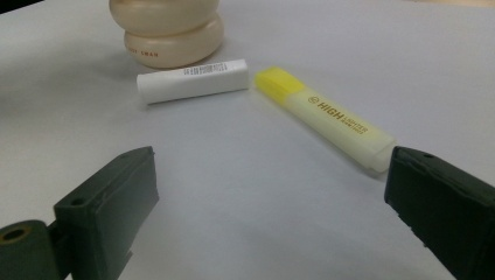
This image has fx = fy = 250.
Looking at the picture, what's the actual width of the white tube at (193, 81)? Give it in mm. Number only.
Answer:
24
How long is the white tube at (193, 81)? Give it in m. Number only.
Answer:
0.087
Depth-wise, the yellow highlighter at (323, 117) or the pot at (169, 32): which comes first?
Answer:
yellow highlighter
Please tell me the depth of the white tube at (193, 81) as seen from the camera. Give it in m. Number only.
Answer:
0.199
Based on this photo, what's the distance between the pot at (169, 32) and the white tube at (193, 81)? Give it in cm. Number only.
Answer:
5.8
